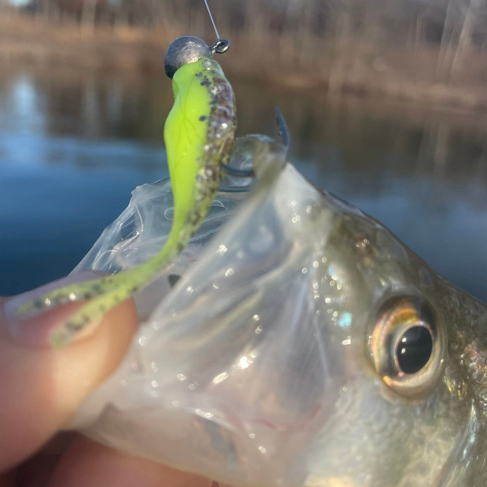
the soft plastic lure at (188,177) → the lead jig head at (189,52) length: 24 millimeters
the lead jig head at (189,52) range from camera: 106 millimeters
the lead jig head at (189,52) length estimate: 10 millimeters
